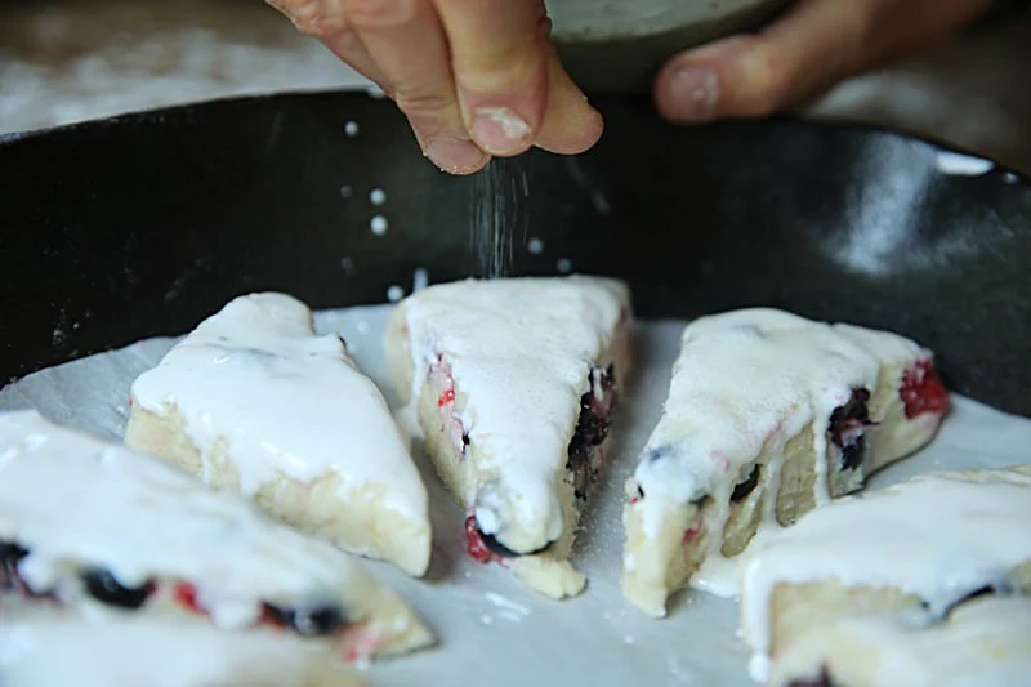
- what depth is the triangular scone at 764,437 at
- Looks like 45.3cm.
